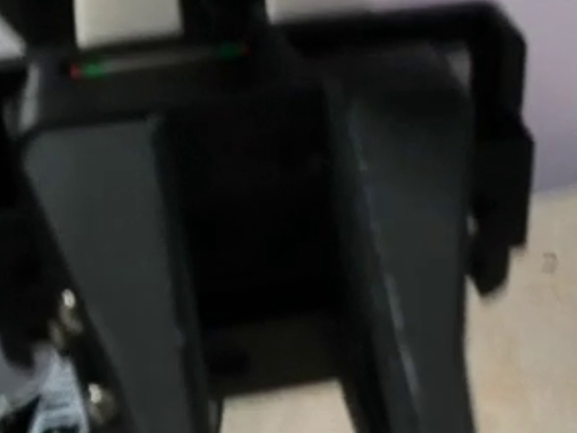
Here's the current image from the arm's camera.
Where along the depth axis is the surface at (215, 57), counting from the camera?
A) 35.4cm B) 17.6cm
B
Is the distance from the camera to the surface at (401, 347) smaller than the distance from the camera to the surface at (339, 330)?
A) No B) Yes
B
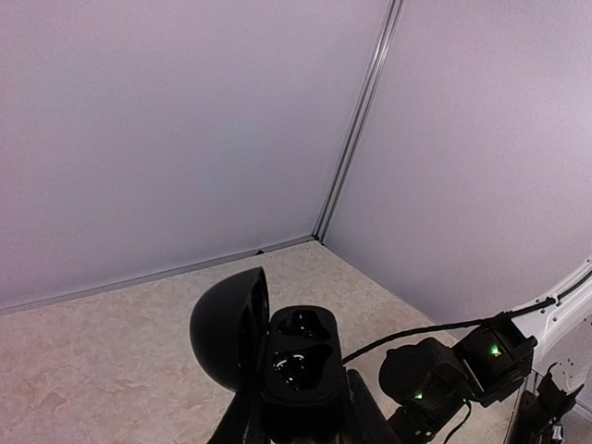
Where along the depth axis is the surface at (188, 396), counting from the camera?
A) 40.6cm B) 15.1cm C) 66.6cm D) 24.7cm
A
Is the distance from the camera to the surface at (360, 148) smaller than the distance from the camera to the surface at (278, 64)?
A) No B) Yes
A
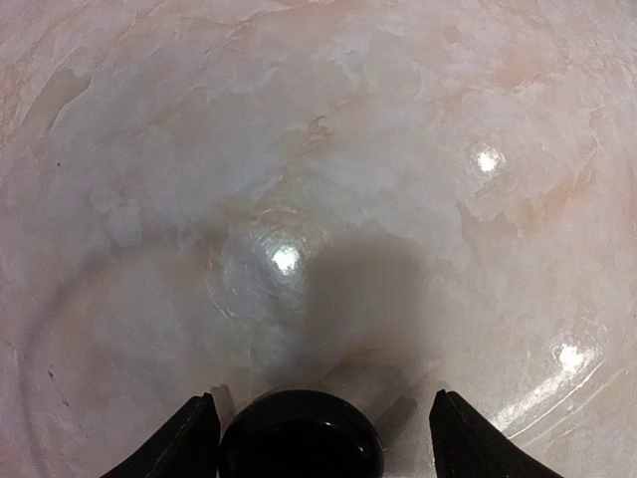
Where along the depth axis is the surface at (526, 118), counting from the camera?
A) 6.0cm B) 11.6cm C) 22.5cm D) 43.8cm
B
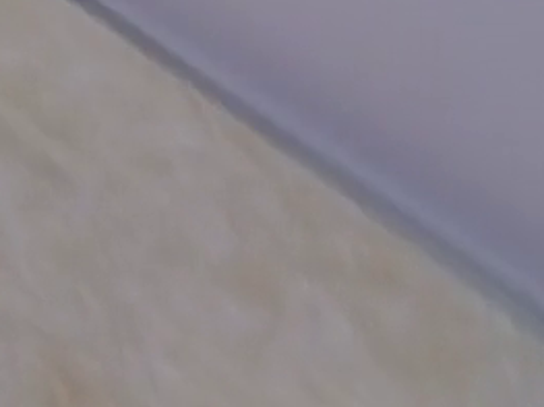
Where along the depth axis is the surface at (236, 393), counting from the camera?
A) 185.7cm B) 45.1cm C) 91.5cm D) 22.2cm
B
